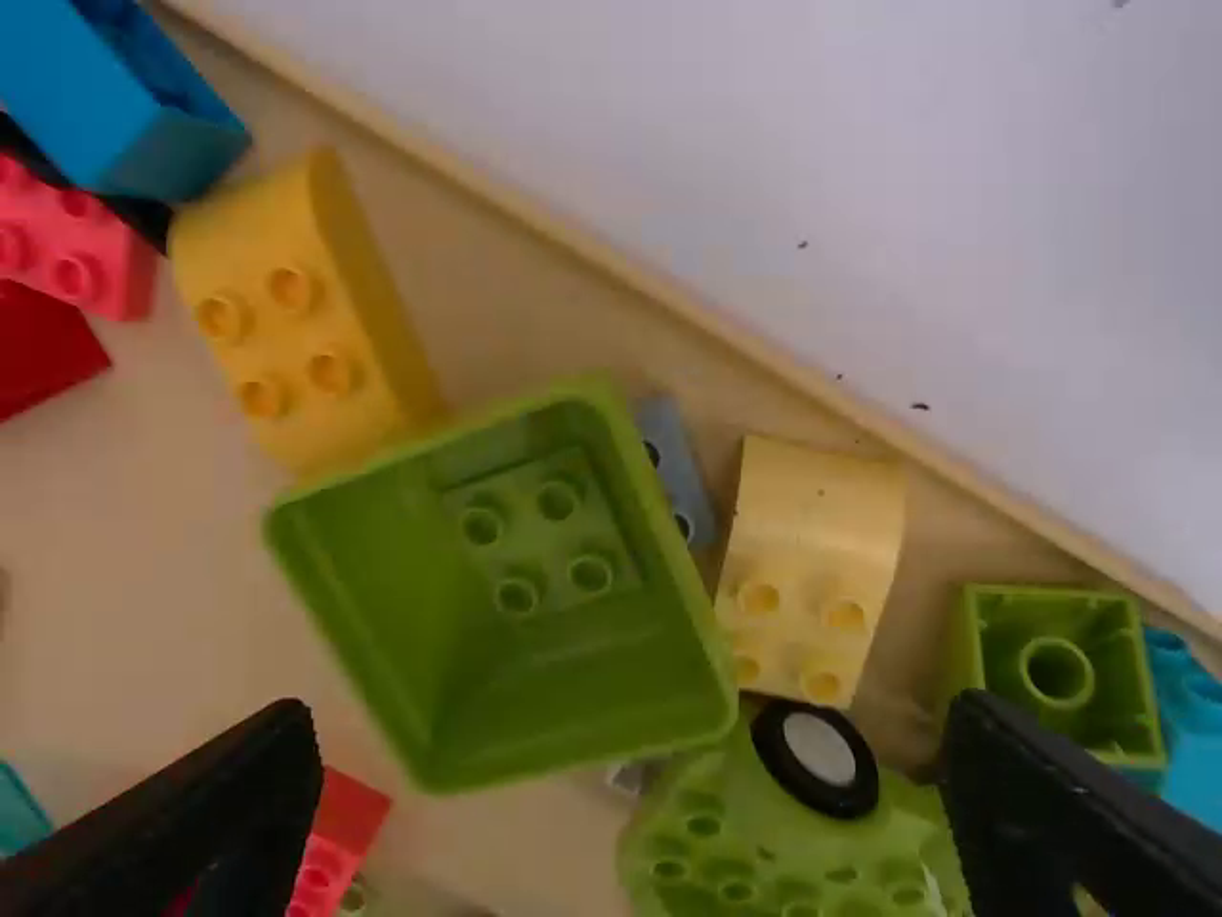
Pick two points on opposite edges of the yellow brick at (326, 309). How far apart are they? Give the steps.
Actual size ≈ 3.7 cm
Endpoints: (216, 358), (392, 280)
Size in the image = √((392 − 216)² + (358 − 280)²) = 193 px
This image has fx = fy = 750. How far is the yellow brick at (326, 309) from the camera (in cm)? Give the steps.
Depth = focal length × actual size / size in the image = 750 × 3.7 / 193 = 14.4 cm
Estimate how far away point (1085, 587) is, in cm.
15.4
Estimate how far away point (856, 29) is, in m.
0.13
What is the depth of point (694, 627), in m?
0.12
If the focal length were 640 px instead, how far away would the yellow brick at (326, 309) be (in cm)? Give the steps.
Depth = focal length × actual size / size in the image = 640 × 3.7 / 193 = 12.3 cm
